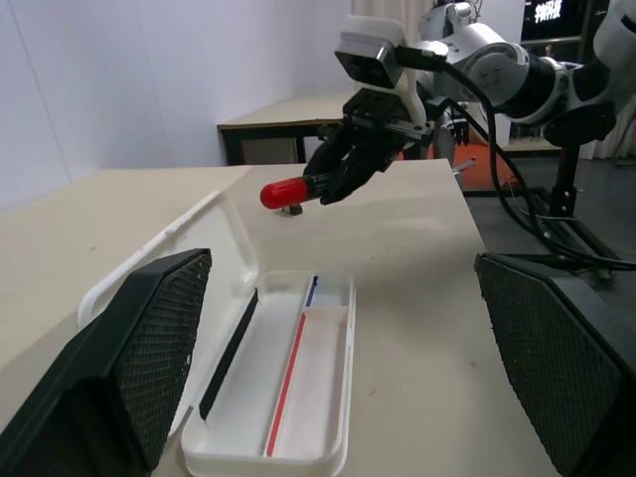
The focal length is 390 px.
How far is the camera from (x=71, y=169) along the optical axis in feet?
2.549

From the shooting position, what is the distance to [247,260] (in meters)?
0.335

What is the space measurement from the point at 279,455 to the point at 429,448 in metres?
0.081

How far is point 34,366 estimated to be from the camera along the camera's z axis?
295mm

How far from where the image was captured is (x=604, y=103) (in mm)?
346

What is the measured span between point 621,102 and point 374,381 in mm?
332

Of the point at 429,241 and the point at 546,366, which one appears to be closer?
the point at 546,366

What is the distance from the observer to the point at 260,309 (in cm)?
33.7

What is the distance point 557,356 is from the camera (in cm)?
6.9

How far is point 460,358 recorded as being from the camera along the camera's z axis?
273 mm

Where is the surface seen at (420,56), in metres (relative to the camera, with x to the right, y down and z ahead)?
(0.072, -0.127, 0.268)

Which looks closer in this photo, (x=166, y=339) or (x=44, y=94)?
(x=166, y=339)

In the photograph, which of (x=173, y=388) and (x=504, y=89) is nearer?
(x=173, y=388)

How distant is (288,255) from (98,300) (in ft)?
0.861

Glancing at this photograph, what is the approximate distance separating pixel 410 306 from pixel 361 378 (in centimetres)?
9.6

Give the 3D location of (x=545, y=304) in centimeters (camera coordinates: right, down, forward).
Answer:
(4.3, 1.2, 7.3)

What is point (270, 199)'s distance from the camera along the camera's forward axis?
1.016ft

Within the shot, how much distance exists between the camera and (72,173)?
78.0cm

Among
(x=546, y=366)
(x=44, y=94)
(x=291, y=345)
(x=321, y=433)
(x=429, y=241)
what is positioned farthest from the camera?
(x=44, y=94)

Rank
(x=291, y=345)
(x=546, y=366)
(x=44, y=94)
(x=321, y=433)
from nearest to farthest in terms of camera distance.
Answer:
(x=546, y=366) → (x=321, y=433) → (x=291, y=345) → (x=44, y=94)

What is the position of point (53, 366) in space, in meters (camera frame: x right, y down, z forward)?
(-0.039, 0.019, 0.058)

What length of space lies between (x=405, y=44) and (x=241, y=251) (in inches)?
7.89

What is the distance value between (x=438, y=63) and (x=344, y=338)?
0.210 m
